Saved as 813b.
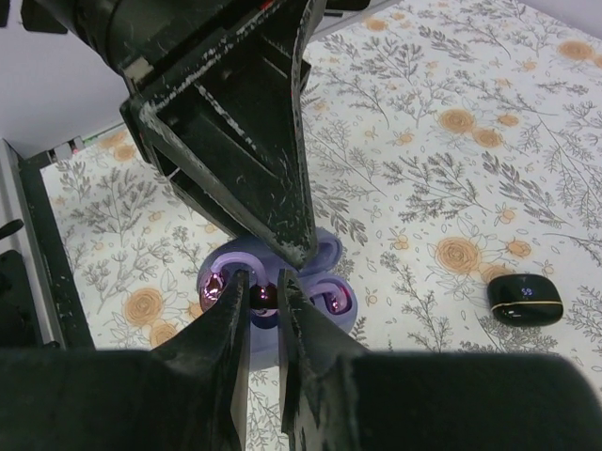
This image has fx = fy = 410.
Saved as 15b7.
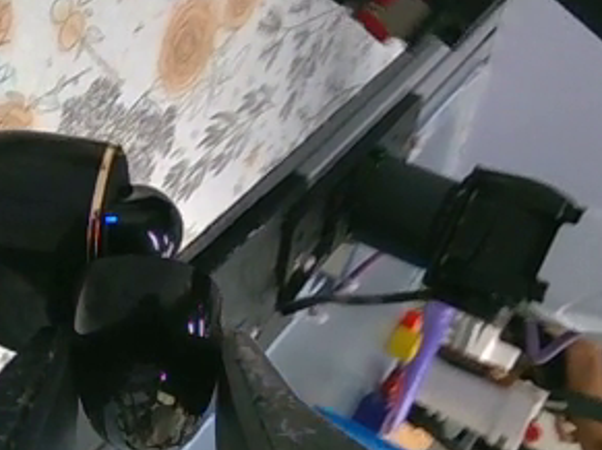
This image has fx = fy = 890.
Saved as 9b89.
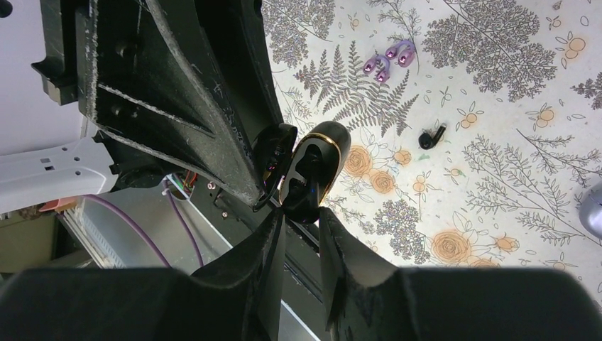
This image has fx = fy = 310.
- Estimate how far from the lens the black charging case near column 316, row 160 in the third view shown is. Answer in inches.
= 5.7
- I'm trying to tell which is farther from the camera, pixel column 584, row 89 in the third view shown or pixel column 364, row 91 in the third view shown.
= pixel column 364, row 91 in the third view shown
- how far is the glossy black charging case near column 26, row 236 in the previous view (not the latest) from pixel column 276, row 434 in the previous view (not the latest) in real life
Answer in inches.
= 2.0
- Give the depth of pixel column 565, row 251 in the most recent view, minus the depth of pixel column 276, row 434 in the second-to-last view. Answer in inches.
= 7.8
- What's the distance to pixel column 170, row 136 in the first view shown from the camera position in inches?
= 5.6
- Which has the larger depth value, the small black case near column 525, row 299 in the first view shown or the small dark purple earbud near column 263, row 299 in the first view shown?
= small black case
